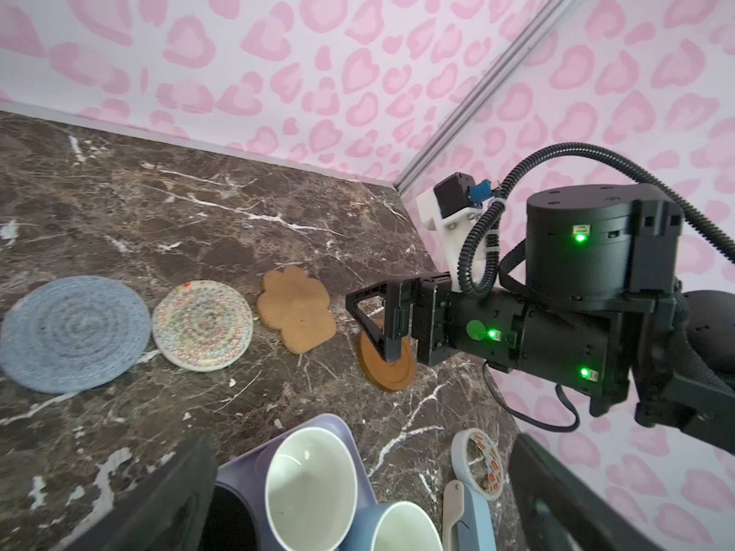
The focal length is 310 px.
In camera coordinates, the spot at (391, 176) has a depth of 832 mm.
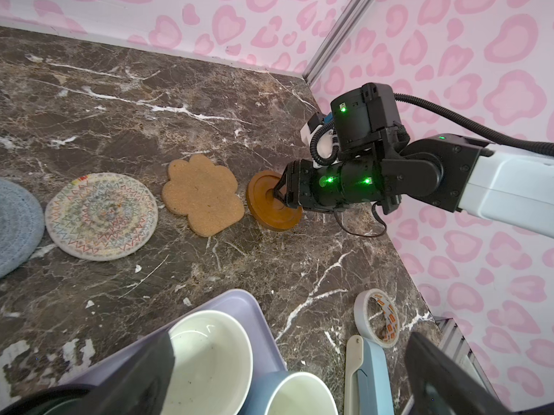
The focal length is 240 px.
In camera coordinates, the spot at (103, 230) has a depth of 288 mm.
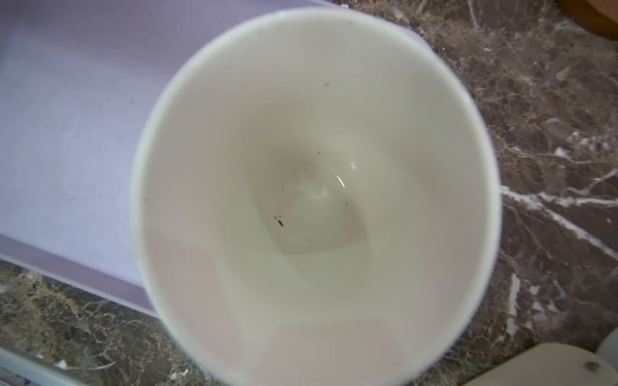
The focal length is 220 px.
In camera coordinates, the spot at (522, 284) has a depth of 152 mm.
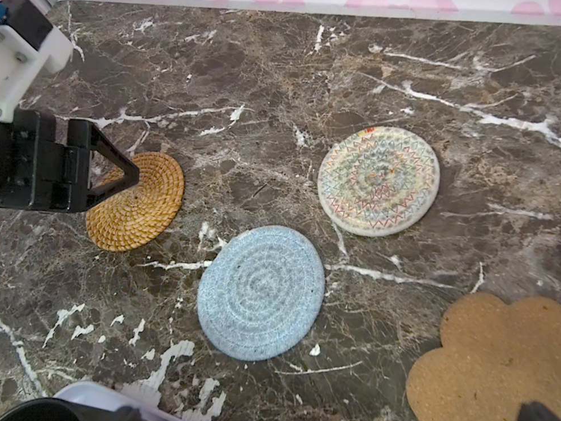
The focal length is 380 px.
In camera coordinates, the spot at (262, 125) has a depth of 405 mm.
